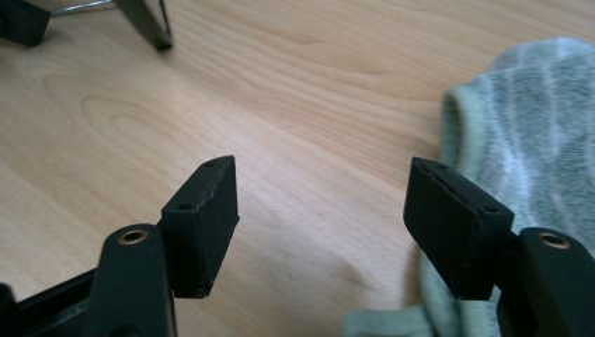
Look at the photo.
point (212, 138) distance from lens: 6 inches
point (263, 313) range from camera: 4 inches
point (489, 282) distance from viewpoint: 3 inches
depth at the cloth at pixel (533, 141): 5 inches
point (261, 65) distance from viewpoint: 7 inches
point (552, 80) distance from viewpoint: 5 inches
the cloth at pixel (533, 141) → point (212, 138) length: 6 inches
